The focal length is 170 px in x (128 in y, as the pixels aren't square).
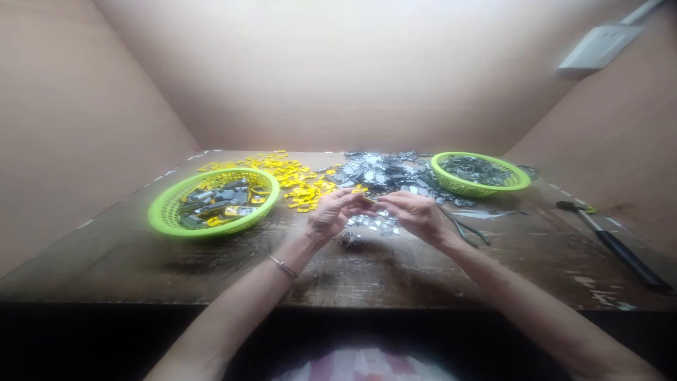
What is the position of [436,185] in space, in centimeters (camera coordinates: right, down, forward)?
(28.2, -1.8, 48.9)

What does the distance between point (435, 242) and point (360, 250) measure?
144 mm

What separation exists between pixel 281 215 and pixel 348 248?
7.22 inches

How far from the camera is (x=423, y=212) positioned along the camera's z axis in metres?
0.234

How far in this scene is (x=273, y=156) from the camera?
639mm

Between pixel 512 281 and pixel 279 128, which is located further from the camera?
pixel 279 128

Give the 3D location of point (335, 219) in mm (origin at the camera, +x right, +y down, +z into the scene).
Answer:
(-5, 60, 266)

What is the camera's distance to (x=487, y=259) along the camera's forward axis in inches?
8.71

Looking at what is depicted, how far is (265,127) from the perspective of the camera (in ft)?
2.067

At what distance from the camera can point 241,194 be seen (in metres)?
0.374

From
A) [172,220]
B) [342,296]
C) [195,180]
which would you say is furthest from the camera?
[195,180]

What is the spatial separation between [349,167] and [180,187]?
41.1 cm

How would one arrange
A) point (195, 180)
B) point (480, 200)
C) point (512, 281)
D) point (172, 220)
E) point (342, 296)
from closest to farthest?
point (512, 281)
point (342, 296)
point (172, 220)
point (195, 180)
point (480, 200)

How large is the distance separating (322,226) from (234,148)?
0.630 metres

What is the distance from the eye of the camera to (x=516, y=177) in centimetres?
44.4

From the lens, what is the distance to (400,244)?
1.131 ft

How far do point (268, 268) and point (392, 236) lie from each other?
0.243 meters

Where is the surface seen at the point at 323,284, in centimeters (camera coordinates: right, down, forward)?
(-2.4, 20.2, 28.2)

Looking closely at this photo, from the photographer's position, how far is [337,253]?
0.326 metres

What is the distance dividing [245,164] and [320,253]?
47.3 cm

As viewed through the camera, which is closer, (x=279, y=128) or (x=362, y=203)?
(x=362, y=203)

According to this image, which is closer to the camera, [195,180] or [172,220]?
[172,220]

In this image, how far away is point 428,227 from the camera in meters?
0.233
